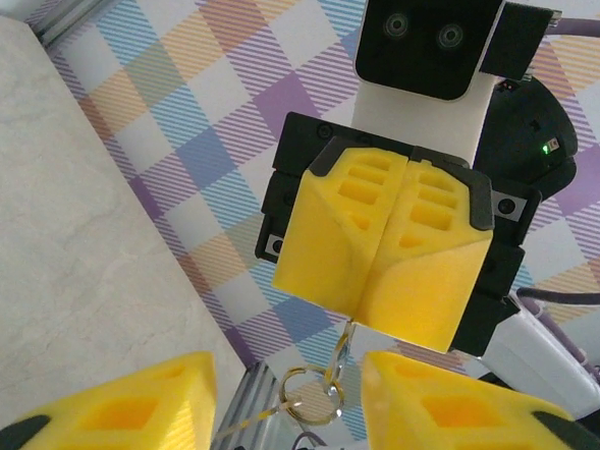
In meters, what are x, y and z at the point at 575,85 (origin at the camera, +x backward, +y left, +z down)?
(-0.624, -0.424, -0.216)

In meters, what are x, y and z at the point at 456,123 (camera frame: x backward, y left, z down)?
(-0.152, -0.059, -0.038)

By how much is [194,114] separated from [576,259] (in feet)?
2.33

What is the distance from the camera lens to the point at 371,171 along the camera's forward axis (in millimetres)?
113

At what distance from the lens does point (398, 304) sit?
0.09 meters

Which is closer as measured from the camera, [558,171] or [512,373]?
[558,171]

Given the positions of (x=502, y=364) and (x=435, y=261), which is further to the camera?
(x=502, y=364)

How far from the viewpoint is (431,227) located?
9.5 centimetres

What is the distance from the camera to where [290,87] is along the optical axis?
2.252 ft

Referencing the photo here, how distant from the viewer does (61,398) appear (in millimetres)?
393

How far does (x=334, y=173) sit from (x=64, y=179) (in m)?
0.56

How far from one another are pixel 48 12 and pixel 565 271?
3.266 feet

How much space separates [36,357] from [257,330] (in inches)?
17.86

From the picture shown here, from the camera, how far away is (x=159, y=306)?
600 millimetres

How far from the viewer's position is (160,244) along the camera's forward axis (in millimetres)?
683

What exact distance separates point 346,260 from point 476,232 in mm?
34

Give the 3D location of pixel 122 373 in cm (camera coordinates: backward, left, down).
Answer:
(-47.7, 21.6, 18.0)

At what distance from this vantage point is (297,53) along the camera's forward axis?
67.2 cm

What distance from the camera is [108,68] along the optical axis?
28.24 inches

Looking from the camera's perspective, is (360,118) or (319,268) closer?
(319,268)

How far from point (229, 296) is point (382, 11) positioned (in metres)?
0.71

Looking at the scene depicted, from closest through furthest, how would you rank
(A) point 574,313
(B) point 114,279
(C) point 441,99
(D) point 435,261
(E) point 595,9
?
1. (D) point 435,261
2. (C) point 441,99
3. (B) point 114,279
4. (E) point 595,9
5. (A) point 574,313

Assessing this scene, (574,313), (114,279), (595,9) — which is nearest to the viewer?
(114,279)
